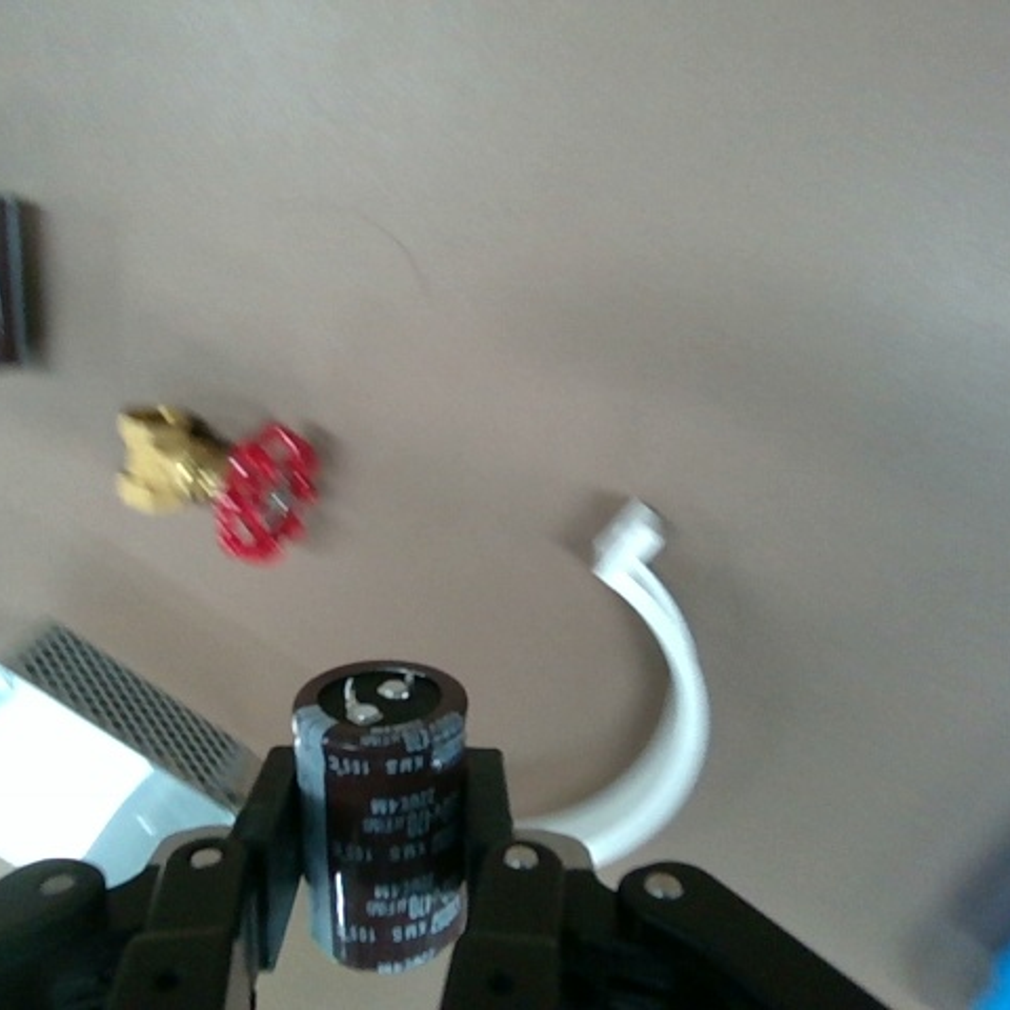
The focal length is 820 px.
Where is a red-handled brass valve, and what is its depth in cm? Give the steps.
Location: (255, 482)
Edge pixels: (123, 470), (312, 501)
Apparent span = sqrt((312 - 123)**2 + (501 - 470)**2) = 192 px
Actual span ~ 7.2 cm
Distance from the camera = focal length * actual span / apparent span = 820 * 7.2 / 192 = 30.8 cm
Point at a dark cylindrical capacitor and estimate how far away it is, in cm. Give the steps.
Location: (377, 726)
Edge pixels: (377, 971), (380, 661)
Apparent span = sqrt((380 - 377)**2 + (971 - 661)**2) = 310 px
Actual span ~ 5.1 cm
Distance from the camera = focal length * actual span / apparent span = 820 * 5.1 / 310 = 13.5 cm
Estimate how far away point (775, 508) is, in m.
0.299
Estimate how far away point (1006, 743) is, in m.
0.321
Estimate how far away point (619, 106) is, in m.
0.259
